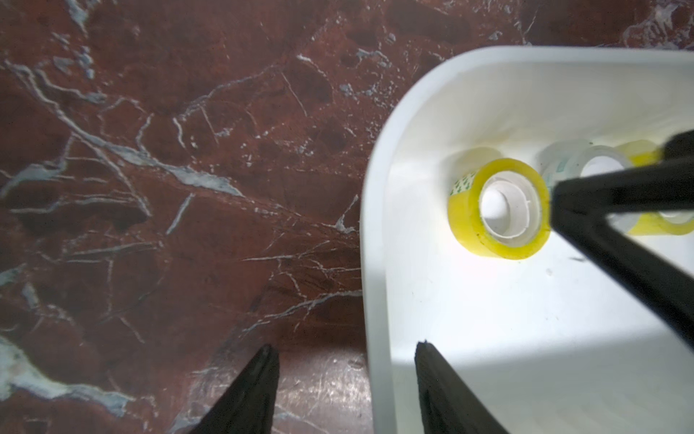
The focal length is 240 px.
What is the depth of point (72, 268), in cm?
11.2
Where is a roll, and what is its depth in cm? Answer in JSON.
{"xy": [500, 196], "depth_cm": 14.2}
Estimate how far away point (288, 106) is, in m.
0.130
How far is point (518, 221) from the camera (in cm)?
13.5
